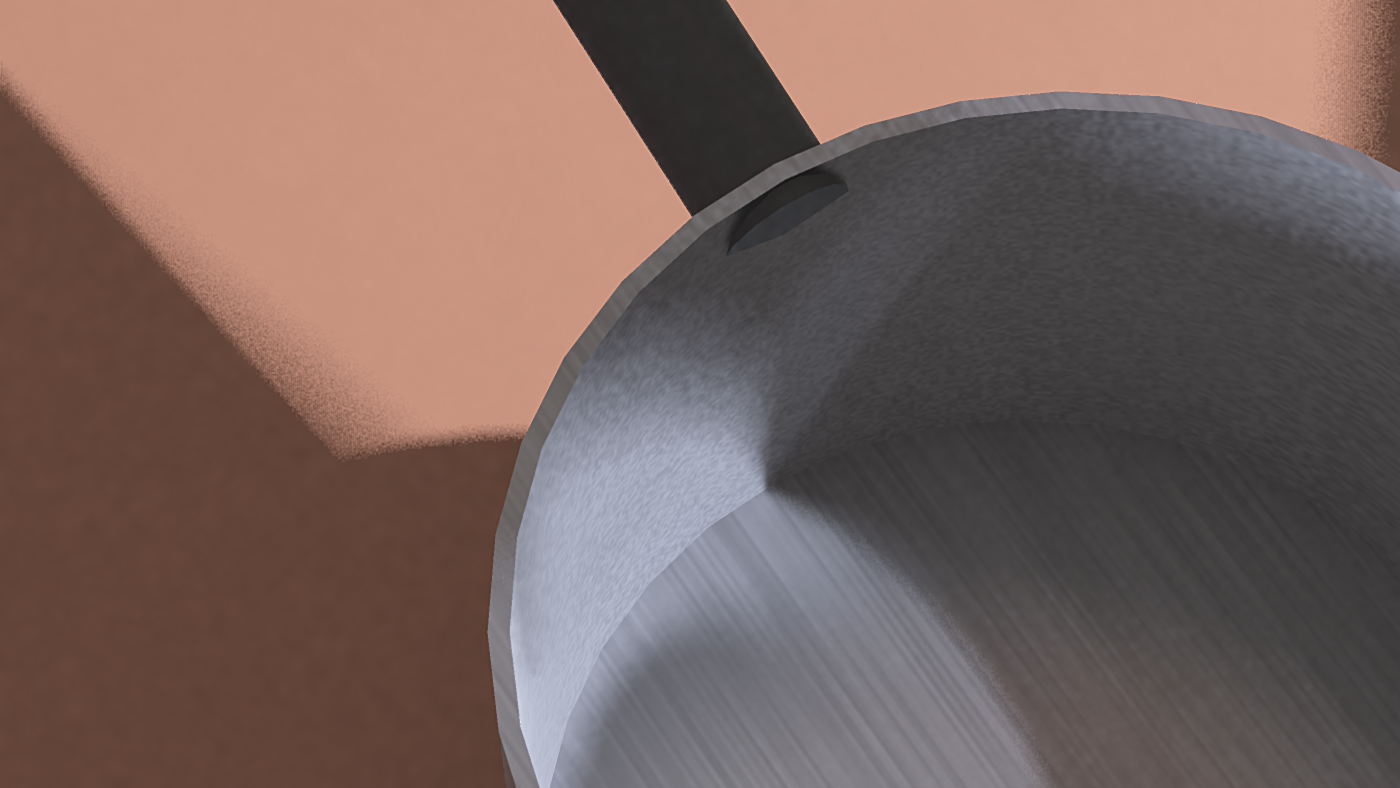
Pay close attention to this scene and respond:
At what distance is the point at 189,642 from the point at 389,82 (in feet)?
0.367

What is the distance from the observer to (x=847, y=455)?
0.654 metres

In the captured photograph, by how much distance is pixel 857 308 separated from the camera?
24.23 inches

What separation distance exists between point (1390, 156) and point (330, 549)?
0.197m

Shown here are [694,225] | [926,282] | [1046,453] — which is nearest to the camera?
[694,225]

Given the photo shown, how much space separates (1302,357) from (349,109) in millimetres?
176

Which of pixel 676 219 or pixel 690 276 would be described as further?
pixel 676 219

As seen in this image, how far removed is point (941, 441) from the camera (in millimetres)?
655

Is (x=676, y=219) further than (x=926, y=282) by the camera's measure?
Yes

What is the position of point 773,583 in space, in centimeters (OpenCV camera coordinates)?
(1.2, 3.1, 64.2)

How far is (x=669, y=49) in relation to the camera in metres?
0.579

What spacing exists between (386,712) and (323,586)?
2.5 cm

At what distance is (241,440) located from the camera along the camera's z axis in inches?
25.90

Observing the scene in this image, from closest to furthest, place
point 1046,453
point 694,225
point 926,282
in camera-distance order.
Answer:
1. point 694,225
2. point 926,282
3. point 1046,453

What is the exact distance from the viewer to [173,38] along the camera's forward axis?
0.696 metres

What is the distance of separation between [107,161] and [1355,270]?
0.221 metres

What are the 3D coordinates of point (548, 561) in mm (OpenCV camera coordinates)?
(-22, 24, 577)

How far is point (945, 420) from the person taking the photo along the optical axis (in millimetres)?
655

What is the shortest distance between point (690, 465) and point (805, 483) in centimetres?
3.4

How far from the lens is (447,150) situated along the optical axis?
0.686 metres

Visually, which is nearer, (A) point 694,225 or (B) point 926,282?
(A) point 694,225

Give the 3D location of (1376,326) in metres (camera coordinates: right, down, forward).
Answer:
(0.103, -0.010, 0.602)

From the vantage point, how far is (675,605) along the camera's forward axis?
0.640 m
